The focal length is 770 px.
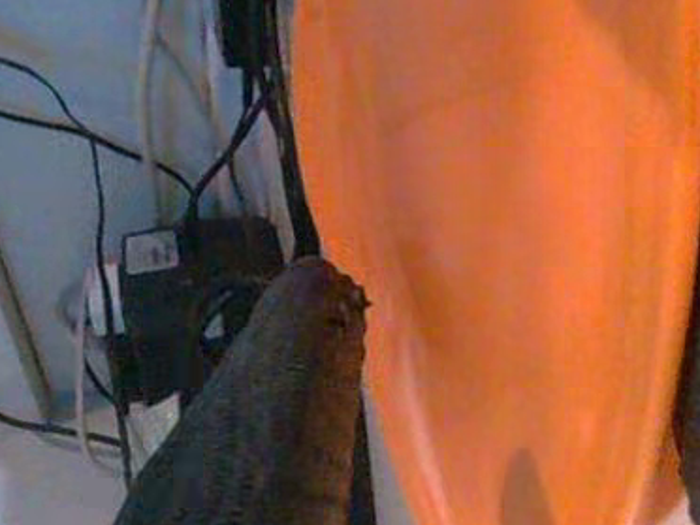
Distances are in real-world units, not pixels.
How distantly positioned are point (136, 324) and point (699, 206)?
0.475 m

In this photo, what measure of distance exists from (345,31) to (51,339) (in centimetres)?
50.0

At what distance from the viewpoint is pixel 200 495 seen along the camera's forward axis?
0.065m

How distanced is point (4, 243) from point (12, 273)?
32 millimetres

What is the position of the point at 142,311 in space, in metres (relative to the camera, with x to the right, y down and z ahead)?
(-0.134, 0.032, 0.517)

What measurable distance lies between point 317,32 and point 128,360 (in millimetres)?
347

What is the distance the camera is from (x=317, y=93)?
27.5 cm

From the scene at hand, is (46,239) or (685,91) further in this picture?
(46,239)

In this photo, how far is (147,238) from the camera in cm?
54.5

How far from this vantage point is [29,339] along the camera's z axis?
0.655 m

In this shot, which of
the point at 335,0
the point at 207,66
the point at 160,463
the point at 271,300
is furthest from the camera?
the point at 207,66

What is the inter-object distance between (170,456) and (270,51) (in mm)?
377

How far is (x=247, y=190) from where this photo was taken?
1.814 feet

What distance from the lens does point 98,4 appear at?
1.504 ft

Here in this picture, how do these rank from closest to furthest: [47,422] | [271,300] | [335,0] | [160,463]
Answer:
1. [160,463]
2. [271,300]
3. [335,0]
4. [47,422]

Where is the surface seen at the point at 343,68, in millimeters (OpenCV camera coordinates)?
(-2, -65, 255)

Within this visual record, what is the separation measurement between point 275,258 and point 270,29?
16.9 cm

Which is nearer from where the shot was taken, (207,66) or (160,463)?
(160,463)

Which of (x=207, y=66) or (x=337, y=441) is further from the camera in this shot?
(x=207, y=66)

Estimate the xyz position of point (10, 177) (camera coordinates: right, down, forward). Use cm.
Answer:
(-22.7, -5.7, 53.9)

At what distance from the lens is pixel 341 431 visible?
82 mm

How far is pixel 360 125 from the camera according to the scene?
24.9 cm

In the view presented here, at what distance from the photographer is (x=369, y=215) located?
25.0 cm
